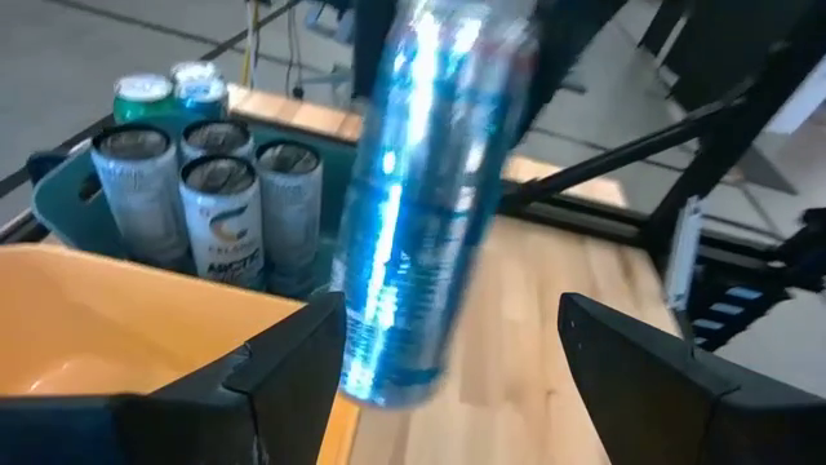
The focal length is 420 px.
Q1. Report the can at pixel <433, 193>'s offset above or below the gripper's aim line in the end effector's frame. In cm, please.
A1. Up: 2.5 cm.

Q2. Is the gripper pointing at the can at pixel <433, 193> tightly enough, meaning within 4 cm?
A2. Yep.

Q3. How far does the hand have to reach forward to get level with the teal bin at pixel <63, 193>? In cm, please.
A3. Roughly 23.3 cm.

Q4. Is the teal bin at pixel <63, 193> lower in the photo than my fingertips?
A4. Nope.

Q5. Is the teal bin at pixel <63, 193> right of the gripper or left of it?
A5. Left.

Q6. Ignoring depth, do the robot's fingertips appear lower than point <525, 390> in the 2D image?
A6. Nope.

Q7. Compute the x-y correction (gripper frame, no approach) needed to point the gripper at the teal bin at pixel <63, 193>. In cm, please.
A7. Left: 30.1 cm, down: 2.7 cm.

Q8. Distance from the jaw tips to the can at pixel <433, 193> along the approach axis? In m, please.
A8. Roughly 0.024 m.

